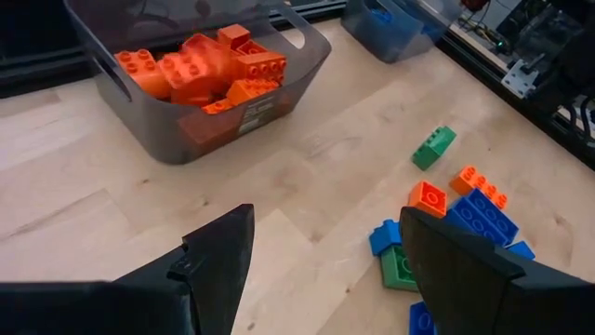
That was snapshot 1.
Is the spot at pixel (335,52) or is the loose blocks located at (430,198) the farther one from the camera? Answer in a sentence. The spot at pixel (335,52) sits farther back.
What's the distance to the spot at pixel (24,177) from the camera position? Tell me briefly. Maybe 8.5 in.
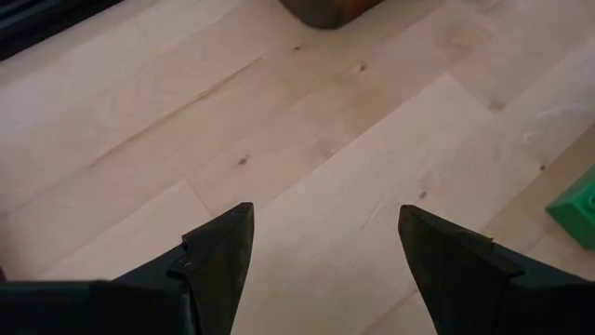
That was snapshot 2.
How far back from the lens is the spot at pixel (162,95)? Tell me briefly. 8.6 in, roughly.
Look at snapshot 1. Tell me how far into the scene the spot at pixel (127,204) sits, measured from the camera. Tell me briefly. Close to 9.0 in.
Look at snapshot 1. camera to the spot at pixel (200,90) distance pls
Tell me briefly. Roughly 11.4 in from the viewpoint.
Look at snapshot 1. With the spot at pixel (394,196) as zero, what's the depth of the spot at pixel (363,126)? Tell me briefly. Estimated 2.1 in.
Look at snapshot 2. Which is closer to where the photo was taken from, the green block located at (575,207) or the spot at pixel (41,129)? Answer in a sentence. The green block located at (575,207) is closer.
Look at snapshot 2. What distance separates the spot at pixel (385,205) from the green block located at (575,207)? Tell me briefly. ~4.3 in
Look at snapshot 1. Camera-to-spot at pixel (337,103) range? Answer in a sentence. That's 15.5 in.
